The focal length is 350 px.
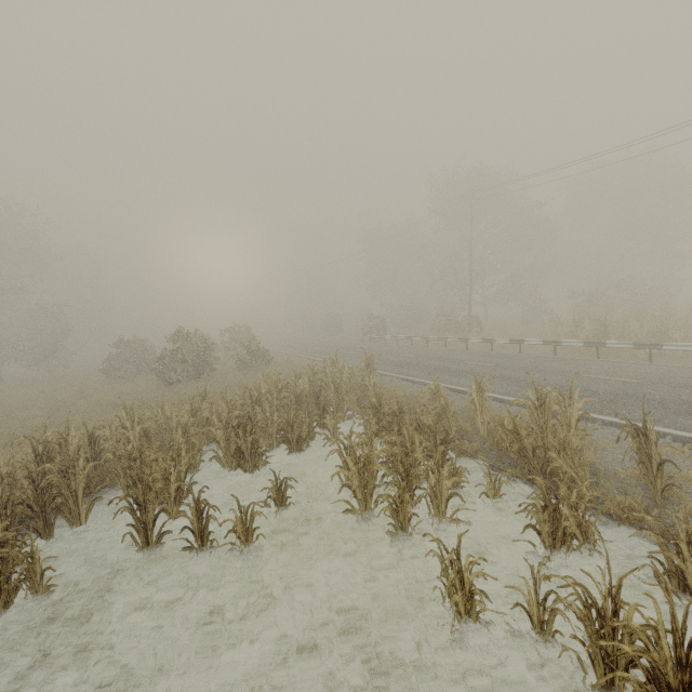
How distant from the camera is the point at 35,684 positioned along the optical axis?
4.49m

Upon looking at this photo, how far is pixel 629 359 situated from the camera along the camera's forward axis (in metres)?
15.6

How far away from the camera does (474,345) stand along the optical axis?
83.0 feet

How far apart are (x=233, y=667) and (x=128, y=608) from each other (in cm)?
223

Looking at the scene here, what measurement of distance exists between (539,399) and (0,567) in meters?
9.71

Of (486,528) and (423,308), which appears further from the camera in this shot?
(423,308)

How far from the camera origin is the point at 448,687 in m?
4.08

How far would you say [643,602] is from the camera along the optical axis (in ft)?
15.8

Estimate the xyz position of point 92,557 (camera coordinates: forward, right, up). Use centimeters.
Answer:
(672, -493, -411)

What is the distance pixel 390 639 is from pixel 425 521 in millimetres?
2663

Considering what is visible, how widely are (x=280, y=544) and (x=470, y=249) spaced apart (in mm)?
28793

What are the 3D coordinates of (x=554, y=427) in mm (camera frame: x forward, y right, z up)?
(6891, 4145, -1626)

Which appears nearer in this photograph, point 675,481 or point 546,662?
point 546,662

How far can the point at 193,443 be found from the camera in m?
9.42

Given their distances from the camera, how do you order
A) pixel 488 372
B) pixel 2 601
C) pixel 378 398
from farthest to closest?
pixel 488 372 > pixel 378 398 > pixel 2 601

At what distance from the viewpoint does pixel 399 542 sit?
20.0ft

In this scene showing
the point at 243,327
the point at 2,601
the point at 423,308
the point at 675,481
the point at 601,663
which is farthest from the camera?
the point at 423,308

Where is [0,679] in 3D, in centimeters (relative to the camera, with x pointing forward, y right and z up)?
(457, -456, -440)

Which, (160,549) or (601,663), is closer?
(601,663)
